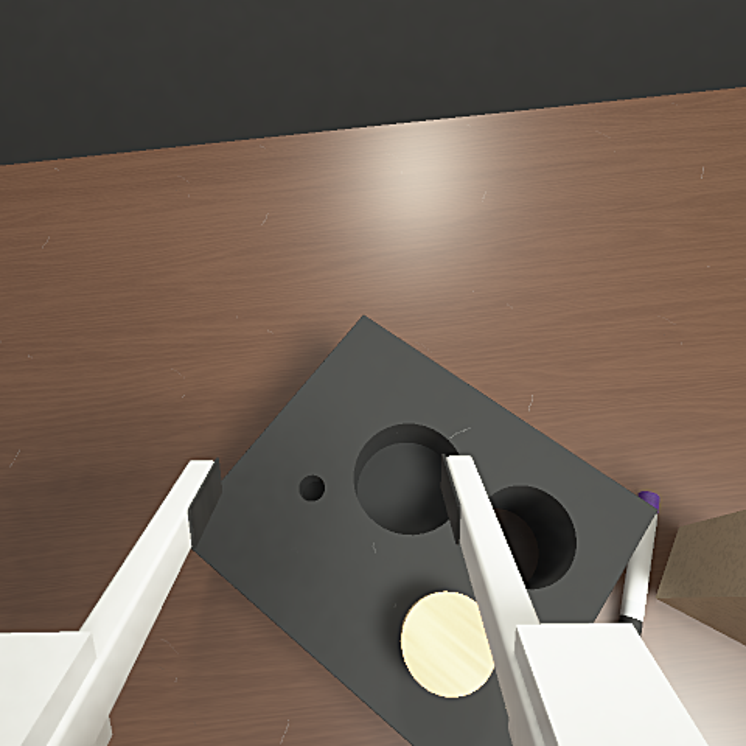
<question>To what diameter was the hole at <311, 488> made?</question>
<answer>12 millimeters.</answer>
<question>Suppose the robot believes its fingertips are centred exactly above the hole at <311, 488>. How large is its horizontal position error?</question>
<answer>24 millimeters.</answer>
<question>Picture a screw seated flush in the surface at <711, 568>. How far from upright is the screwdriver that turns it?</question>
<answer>90°.</answer>
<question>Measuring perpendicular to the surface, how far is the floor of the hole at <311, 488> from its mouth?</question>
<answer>14 millimeters.</answer>
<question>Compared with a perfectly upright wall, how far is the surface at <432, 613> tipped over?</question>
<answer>90°.</answer>
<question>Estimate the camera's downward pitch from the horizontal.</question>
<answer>68°.</answer>
